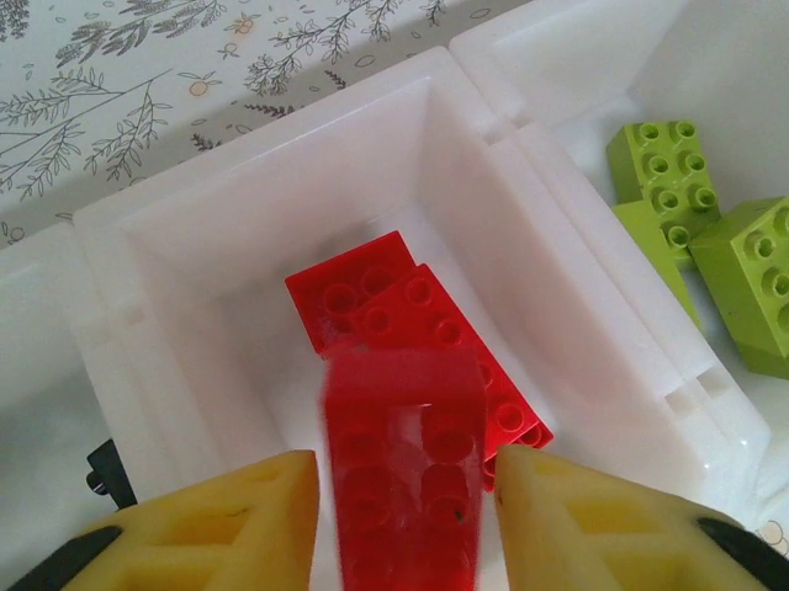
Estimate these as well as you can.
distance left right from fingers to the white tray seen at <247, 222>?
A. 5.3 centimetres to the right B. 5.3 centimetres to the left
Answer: B. 5.3 centimetres to the left
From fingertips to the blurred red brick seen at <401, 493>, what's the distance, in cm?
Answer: 0.6 centimetres
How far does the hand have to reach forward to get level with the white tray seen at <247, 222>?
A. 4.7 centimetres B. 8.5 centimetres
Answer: B. 8.5 centimetres
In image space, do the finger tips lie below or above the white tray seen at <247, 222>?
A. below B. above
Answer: A. below
